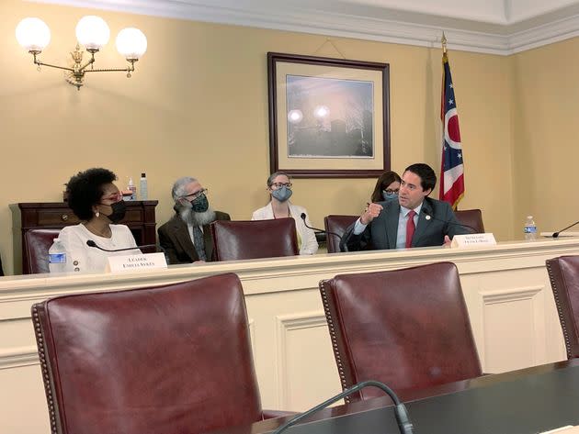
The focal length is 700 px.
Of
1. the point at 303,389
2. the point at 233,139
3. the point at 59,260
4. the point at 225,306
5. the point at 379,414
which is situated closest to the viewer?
the point at 379,414

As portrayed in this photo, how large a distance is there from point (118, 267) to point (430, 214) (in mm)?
2045

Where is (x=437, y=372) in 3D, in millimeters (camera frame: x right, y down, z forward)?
(367, 386, 1747)

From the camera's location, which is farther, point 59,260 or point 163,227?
point 163,227

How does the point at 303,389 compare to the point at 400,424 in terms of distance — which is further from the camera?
the point at 303,389

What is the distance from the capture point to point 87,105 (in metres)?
4.98

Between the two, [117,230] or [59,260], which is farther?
[117,230]

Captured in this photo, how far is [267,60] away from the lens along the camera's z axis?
5648 mm

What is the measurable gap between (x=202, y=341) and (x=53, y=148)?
3.75 metres

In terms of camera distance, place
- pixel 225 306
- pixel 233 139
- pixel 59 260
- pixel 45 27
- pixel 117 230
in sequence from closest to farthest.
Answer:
pixel 225 306 → pixel 59 260 → pixel 117 230 → pixel 45 27 → pixel 233 139

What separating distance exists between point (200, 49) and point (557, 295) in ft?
13.1

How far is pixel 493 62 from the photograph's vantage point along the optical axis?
6.86m

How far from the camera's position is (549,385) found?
136 cm

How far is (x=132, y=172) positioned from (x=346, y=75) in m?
2.06

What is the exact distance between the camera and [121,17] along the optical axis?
5.11 metres

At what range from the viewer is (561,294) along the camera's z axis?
200 cm

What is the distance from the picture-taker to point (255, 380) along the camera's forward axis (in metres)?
1.55

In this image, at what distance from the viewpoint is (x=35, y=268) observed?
10.6 feet

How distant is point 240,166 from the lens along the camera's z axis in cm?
555

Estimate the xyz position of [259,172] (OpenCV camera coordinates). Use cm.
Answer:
(-24, -35, 563)

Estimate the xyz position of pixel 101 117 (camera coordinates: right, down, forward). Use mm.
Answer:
(-1348, -712, 5039)

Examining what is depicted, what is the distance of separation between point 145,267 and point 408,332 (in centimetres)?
99

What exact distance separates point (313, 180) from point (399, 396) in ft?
15.0
